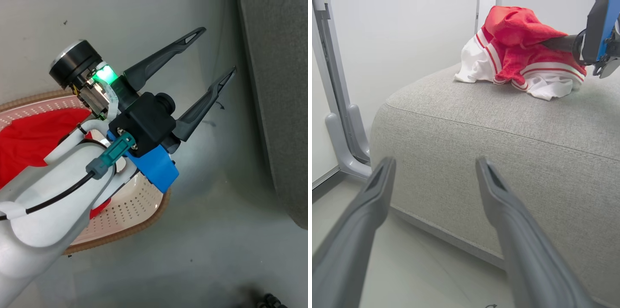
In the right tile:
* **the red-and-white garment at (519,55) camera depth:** 32.5cm
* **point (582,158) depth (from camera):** 26.3cm
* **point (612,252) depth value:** 27.3cm
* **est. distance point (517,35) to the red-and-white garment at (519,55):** 3.2cm
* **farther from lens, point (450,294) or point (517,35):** Point (450,294)
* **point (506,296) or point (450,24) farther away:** Point (450,24)
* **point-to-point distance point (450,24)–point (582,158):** 103.0cm
